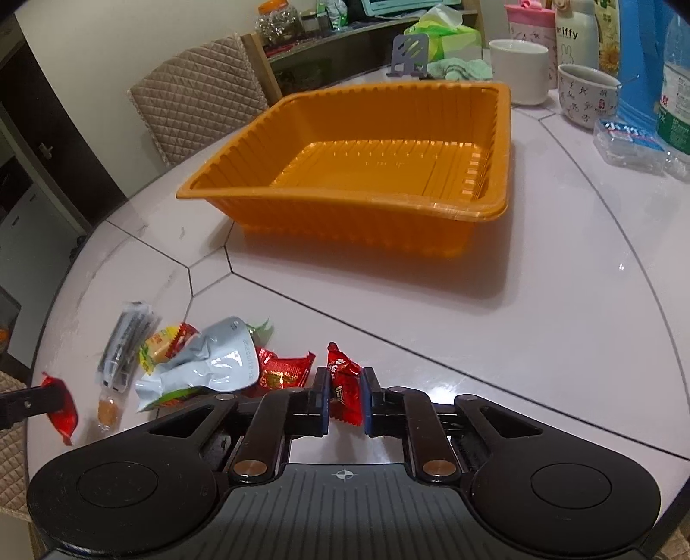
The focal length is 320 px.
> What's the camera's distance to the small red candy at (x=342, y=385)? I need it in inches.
Its depth is about 5.3 in.
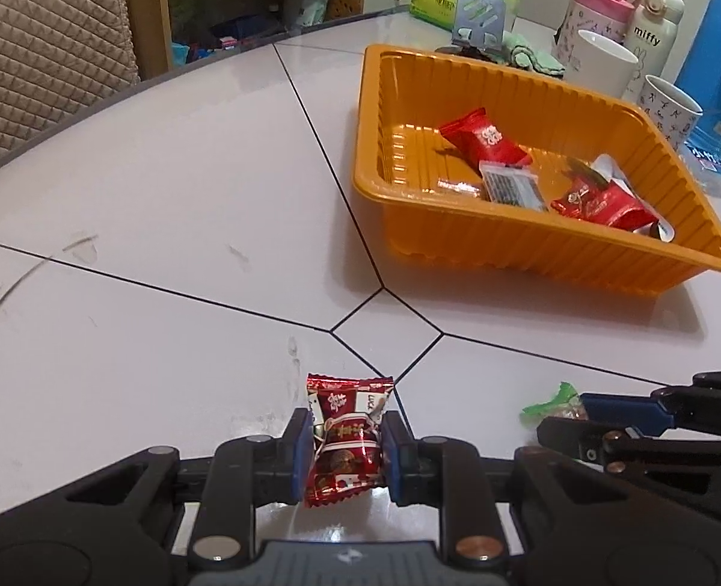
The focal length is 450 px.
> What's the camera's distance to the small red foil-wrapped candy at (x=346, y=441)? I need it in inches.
Its depth is about 5.8 in.
